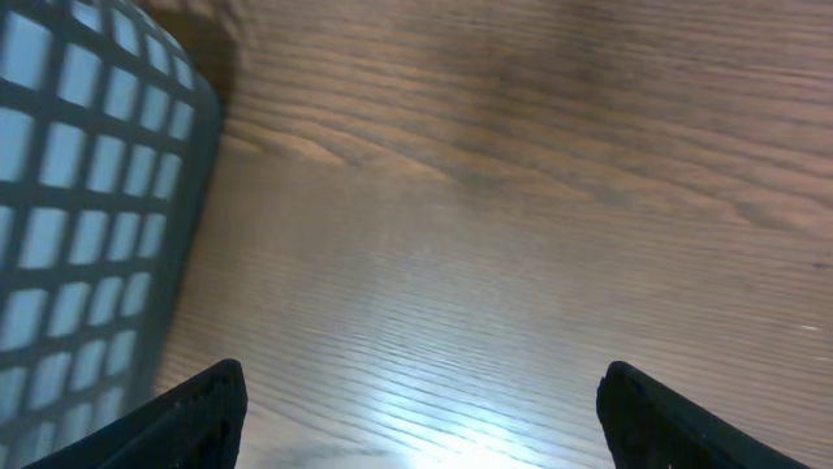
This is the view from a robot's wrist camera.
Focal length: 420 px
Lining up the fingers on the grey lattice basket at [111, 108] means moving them 14.4 centimetres left and 3.9 centimetres up.
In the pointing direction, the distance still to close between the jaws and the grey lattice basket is 13.1 centimetres.
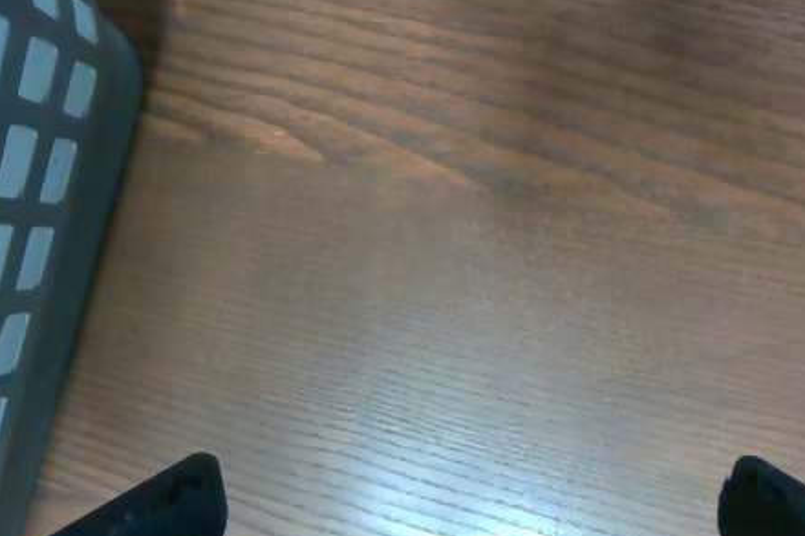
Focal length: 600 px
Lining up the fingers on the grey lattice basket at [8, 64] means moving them 15.5 centimetres left and 5.0 centimetres up.
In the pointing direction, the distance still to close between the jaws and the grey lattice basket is 13.9 centimetres.
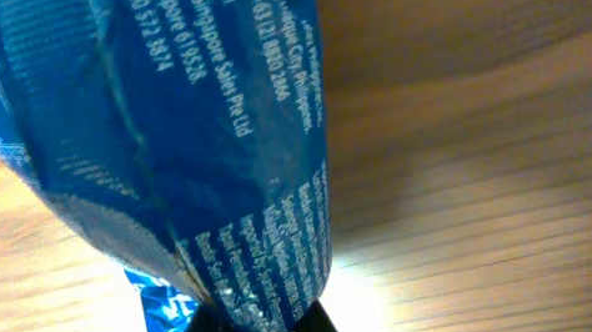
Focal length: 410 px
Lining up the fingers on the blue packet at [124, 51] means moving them 1.6 centimetres left and 6.2 centimetres up.
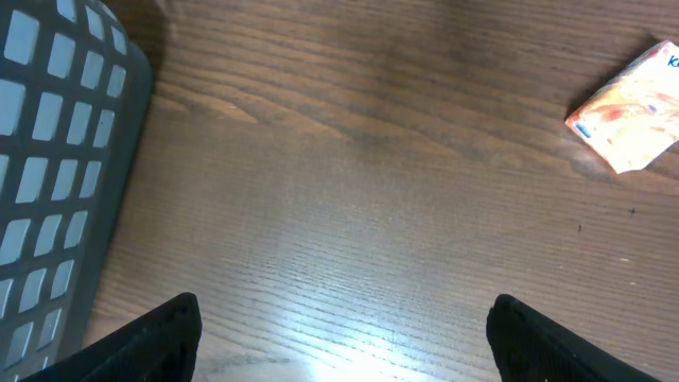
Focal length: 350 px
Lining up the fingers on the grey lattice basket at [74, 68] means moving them 15.6 centimetres left and 5.0 centimetres up.
